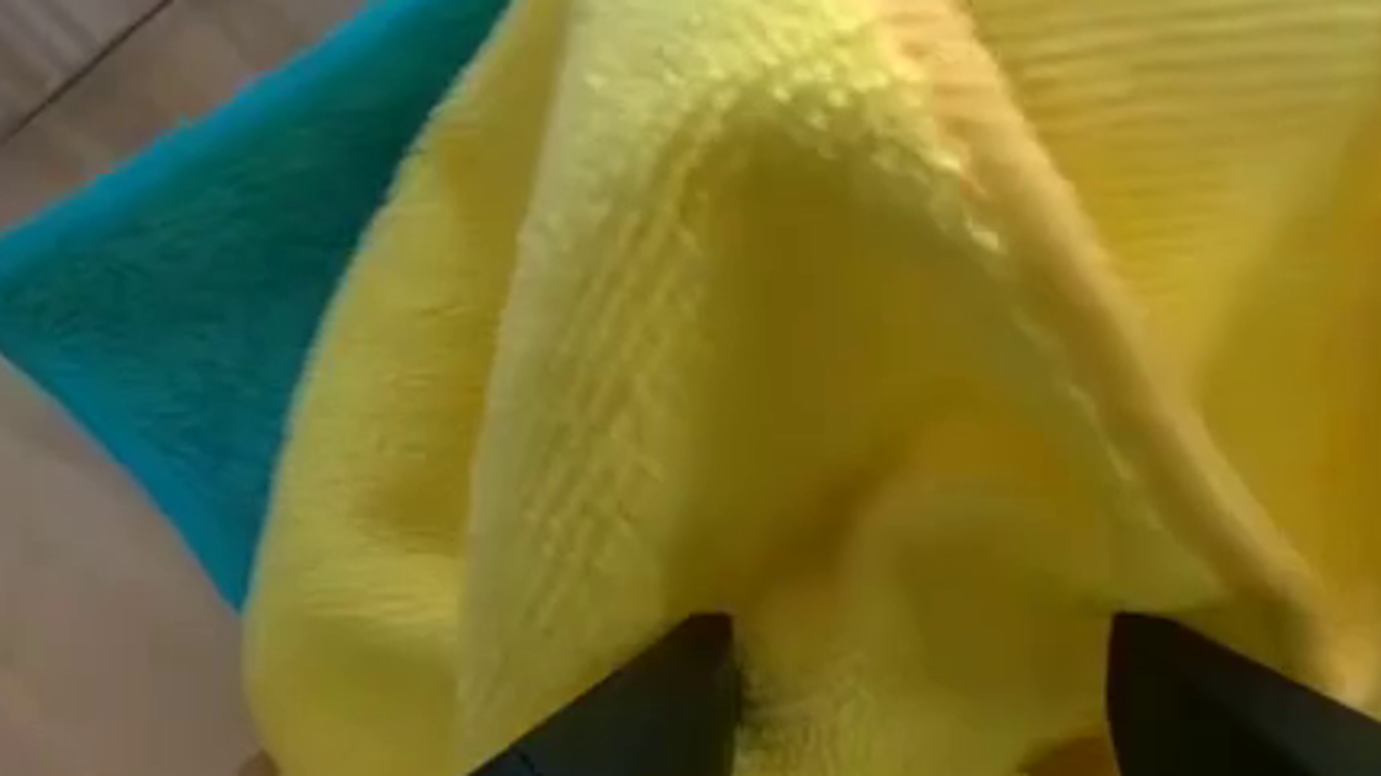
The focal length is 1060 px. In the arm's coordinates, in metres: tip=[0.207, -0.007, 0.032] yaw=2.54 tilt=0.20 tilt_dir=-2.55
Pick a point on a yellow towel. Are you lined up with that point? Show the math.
Yellow towel: at (883, 449)
Where the gripper would land: (937, 663)
Error right in the picture ≈ -0.007 m
Error up in the picture ≈ 0.022 m
Picture right, in the arm's axes = (cos(yaw), sin(yaw)) = (cos(2.54), sin(2.54)) = (-0.824, 0.566)
Picture up, in the arm's axes = (-sin(yaw), cos(yaw)) = (-0.566, -0.824)
Move = error right × picture right + error up × picture up = -0.007 × (-0.824, 0.566) + 0.022 × (-0.566, -0.824) = (-0.007, -0.022) m
New position = tip + move = (0.207, -0.007) + (-0.007, -0.022) = (0.200, -0.029) m
Length of the move = √((-0.007)² + (-0.022)²) = 0.023 m
Lined up (within 0.02 m)? 0.023 ≥ 0.02, so no
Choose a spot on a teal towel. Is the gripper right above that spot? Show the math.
Teal towel: at (143, 317)
Where the gripper would land: (937, 663)
Error right in the picture ≈ -0.096 m
Error up in the picture ≈ 0.034 m
Picture right, in the arm's axes = (cos(yaw), sin(yaw)) = (cos(2.54), sin(2.54)) = (-0.824, 0.566)
Picture up, in the arm's axes = (-sin(yaw), cos(yaw)) = (-0.566, -0.824)
Move = error right × picture right + error up × picture up = -0.096 × (-0.824, 0.566) + 0.034 × (-0.566, -0.824) = (0.060, -0.082) m
New position = tip + move = (0.207, -0.007) + (0.060, -0.082) = (0.267, -0.089) m
Length of the move = √(0.060² + (-0.082)²) = 0.102 m
Lined up (within 0.02 m)? 0.102 ≥ 0.02, so no
